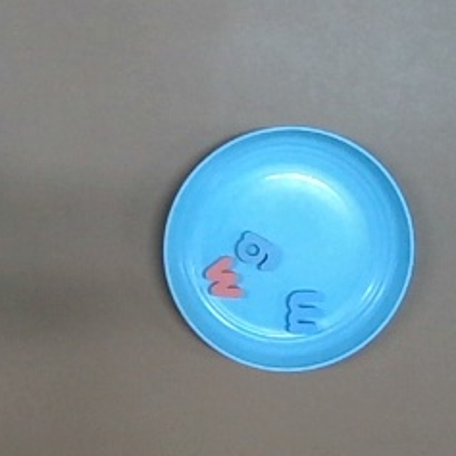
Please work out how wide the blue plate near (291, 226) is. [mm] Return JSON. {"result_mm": 197}
